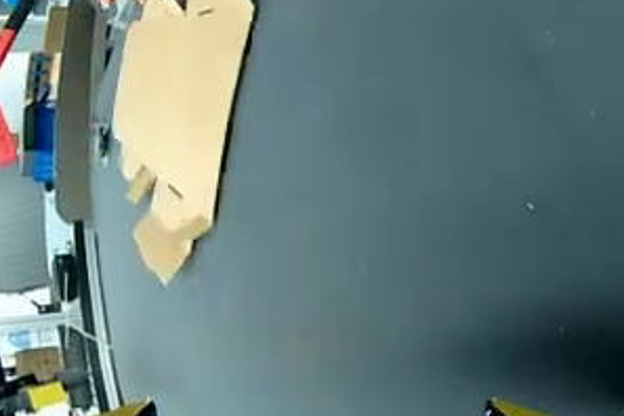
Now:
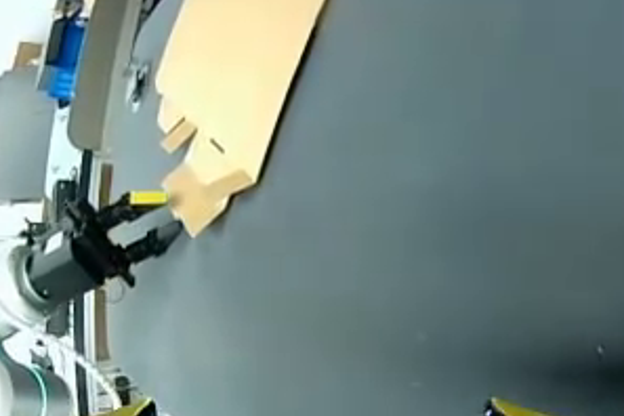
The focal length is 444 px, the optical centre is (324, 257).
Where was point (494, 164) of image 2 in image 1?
[383, 77]
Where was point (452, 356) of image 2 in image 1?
[391, 276]
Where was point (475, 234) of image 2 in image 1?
[382, 147]
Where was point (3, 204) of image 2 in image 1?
[11, 294]
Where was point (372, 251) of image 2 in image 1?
[303, 203]
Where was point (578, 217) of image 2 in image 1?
[468, 89]
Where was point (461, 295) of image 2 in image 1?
[384, 211]
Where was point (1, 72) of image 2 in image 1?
out of view
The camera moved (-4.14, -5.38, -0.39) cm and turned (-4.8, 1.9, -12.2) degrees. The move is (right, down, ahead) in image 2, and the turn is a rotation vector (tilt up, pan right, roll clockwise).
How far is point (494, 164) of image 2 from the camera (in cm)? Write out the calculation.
Same point in image 1: (383, 77)
Lens distortion: too large to triangulate
Depth by eye ≈ 20.6 cm
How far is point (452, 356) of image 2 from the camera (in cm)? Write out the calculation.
Same point in image 1: (391, 276)
Lens distortion: too large to triangulate
Depth by eye ≈ 21.9 cm
